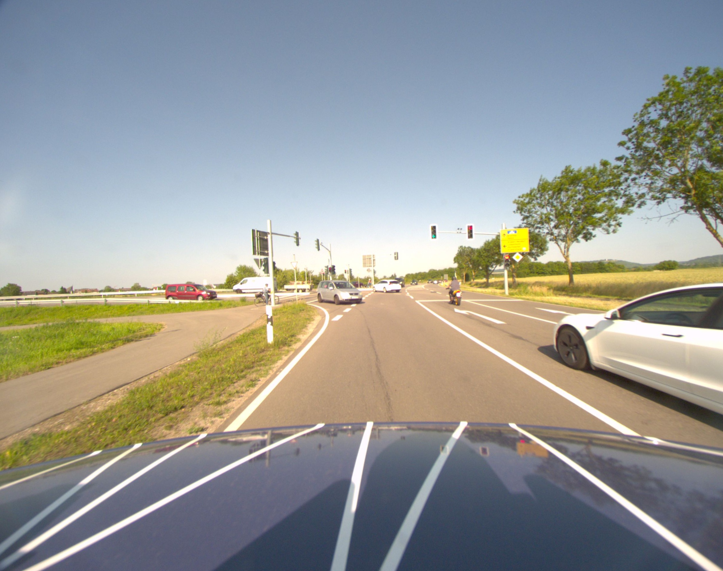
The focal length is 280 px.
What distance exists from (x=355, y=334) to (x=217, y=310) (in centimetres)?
1570

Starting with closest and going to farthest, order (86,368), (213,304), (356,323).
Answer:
1. (86,368)
2. (356,323)
3. (213,304)

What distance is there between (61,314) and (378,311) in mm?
28009

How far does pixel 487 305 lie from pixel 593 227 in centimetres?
1861

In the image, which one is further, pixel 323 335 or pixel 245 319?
pixel 245 319

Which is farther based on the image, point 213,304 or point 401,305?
point 213,304

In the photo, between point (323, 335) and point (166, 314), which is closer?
point (323, 335)

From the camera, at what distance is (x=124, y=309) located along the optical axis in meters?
24.0

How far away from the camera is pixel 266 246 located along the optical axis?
1990 cm

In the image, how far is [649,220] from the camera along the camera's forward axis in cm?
1778

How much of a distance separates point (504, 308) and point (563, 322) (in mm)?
4425

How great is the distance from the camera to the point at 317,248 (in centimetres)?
3028

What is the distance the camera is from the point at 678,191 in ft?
50.9

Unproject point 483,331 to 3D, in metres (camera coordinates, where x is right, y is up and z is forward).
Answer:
(3.72, -1.40, 8.31)

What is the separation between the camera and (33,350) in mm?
9715

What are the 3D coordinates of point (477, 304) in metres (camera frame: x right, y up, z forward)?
(7.07, -1.17, 16.50)

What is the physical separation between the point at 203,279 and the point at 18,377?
5404 cm

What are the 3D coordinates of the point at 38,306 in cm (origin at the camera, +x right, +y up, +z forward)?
(-2845, -186, 2557)

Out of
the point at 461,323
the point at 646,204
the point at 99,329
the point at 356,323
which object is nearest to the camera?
the point at 461,323

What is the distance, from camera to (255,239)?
19.1 meters

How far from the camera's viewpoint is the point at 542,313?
1213 centimetres

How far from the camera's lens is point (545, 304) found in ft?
52.1

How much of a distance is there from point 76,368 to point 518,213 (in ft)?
114
